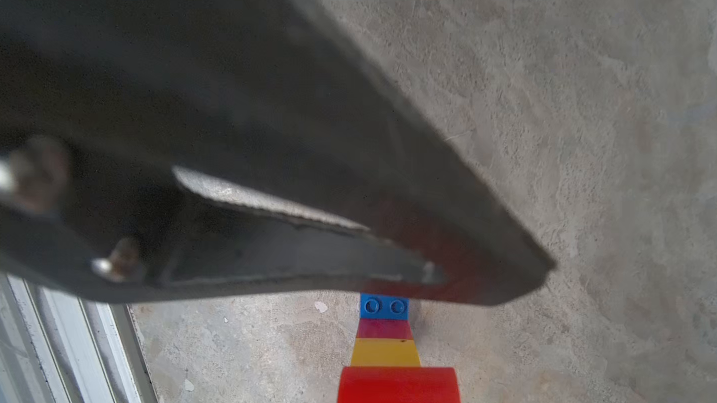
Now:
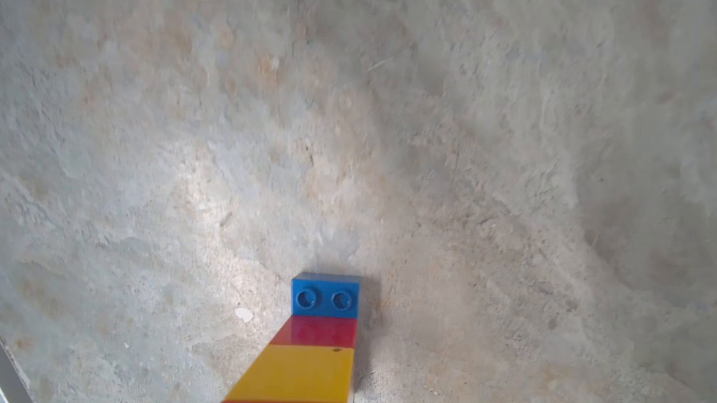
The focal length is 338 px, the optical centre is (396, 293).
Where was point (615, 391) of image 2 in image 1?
[590, 397]
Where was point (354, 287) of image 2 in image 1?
[406, 298]
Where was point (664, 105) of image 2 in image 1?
[644, 193]
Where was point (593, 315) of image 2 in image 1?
[580, 338]
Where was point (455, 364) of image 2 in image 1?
[474, 363]
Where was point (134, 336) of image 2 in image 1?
[233, 313]
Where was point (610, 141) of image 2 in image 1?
[604, 213]
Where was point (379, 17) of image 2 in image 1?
[452, 106]
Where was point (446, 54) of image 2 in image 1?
[495, 138]
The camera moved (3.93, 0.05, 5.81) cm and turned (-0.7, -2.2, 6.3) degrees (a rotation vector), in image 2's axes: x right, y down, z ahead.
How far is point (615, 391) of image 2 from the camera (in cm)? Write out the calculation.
Same point in image 1: (590, 397)
Lens distortion: small, but non-square pixels can throw off triangulation
Depth by eye: about 19.7 cm
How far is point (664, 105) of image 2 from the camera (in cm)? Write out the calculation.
Same point in image 1: (644, 193)
Lens distortion: small, but non-square pixels can throw off triangulation
Depth by eye: about 16.6 cm
